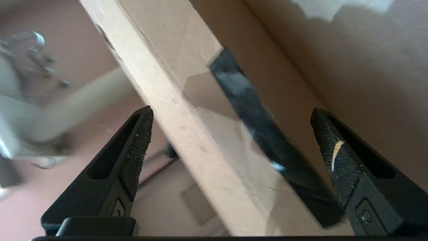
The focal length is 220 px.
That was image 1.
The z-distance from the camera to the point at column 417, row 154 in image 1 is 14.8cm.
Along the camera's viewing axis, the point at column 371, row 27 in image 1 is 12.6cm out.
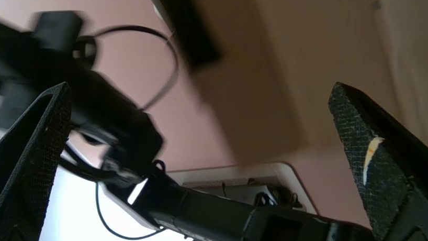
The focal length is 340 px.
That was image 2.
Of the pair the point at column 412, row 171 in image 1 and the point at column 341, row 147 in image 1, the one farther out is the point at column 412, row 171 in image 1.
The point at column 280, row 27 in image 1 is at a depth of 18.9cm.
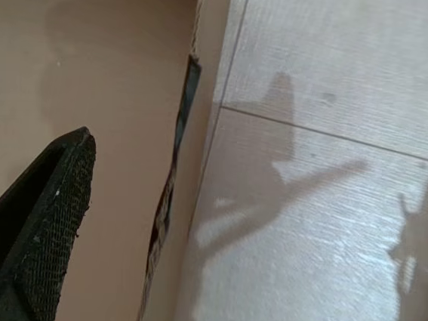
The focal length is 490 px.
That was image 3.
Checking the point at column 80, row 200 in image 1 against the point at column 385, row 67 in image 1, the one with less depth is the point at column 80, row 200 in image 1.
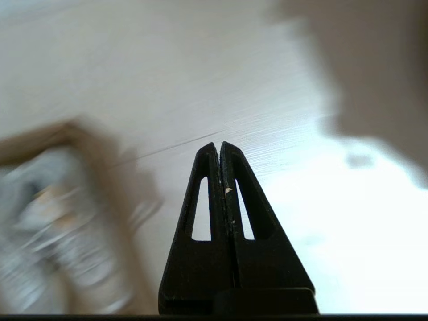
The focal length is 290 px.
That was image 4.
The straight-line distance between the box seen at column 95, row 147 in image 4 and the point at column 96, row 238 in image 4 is 16.7cm.
